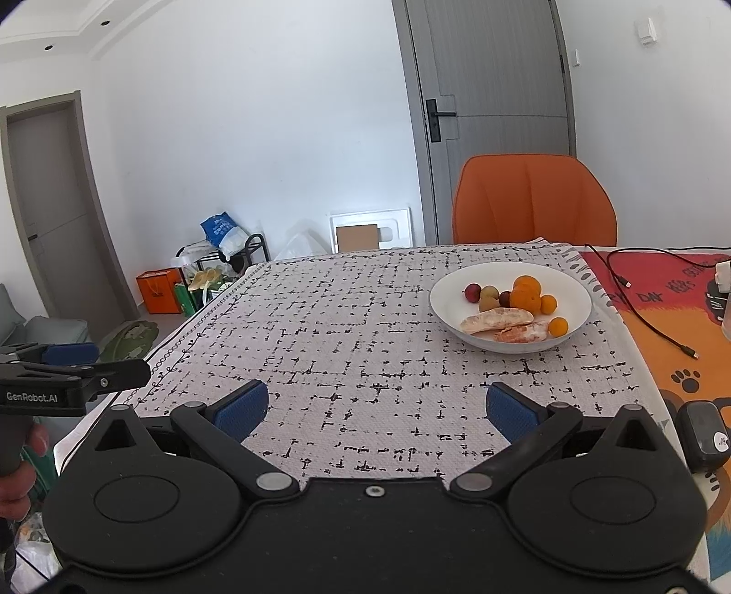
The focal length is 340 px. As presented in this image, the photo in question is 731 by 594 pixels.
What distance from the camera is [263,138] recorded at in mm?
1783

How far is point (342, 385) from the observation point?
35.2 cm

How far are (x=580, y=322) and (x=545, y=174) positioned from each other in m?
0.675

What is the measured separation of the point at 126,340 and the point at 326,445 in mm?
2568

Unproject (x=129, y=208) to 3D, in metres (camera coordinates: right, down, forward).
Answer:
(-1.979, -0.751, 2.144)

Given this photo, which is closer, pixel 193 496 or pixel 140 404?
pixel 193 496

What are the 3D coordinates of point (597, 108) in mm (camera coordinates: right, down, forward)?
(998, -866, 1104)

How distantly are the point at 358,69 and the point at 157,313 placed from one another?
2.333 metres

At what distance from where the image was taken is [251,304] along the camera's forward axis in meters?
0.565

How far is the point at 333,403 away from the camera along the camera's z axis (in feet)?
1.083

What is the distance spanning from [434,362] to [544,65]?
179.7 cm

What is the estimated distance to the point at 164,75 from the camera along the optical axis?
1605 millimetres

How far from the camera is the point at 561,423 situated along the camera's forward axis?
76mm

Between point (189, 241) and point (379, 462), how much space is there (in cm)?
243.1

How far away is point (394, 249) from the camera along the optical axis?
0.686 m

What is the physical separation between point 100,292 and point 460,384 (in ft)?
9.540

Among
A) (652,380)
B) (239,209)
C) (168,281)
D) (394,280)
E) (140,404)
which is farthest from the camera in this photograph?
(168,281)

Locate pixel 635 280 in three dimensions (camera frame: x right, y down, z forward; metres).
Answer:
(0.436, -0.036, 0.449)

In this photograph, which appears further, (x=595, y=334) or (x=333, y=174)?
(x=333, y=174)

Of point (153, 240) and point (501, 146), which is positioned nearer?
point (501, 146)

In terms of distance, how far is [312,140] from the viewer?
5.750ft

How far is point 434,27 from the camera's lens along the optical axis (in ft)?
4.323

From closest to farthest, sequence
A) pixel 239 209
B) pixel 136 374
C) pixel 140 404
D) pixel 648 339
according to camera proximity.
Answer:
pixel 136 374 → pixel 648 339 → pixel 140 404 → pixel 239 209
